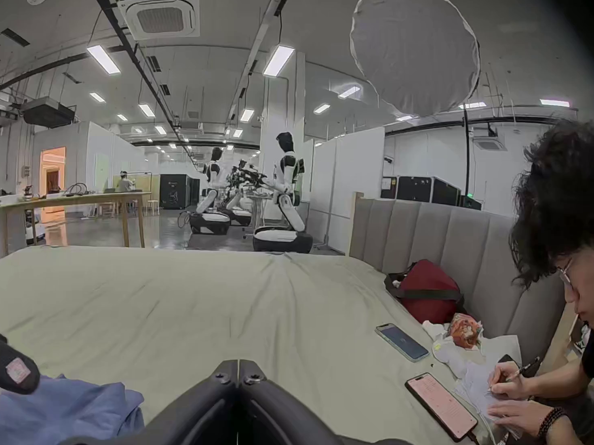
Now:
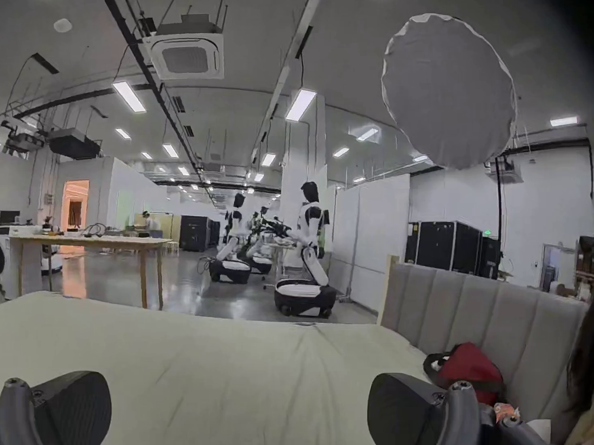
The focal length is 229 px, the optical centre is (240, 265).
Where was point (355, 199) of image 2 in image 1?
[332, 151]
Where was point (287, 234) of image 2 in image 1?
[262, 182]
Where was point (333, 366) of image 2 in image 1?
[298, 279]
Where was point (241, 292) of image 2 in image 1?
[221, 242]
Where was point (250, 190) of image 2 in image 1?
[230, 147]
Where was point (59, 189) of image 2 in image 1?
[35, 160]
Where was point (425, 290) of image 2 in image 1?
[386, 220]
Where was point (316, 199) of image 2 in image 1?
[291, 148]
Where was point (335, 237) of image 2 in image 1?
[313, 188]
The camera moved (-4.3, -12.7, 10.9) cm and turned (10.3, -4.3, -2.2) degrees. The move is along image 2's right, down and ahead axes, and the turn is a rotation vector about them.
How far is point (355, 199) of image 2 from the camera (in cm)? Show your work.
In image 1: (332, 151)
Lens distortion: too large to triangulate
Depth ≈ 321.0 cm
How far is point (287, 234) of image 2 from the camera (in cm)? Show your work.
In image 1: (262, 182)
Lens distortion: small
With the camera's turn undone = (262, 182) rotated by (-10.3, 4.3, 2.2) degrees = (280, 227)
Disparity in x = 280 − 287 = -7 px, too small to triangulate
Depth ≈ 238.2 cm
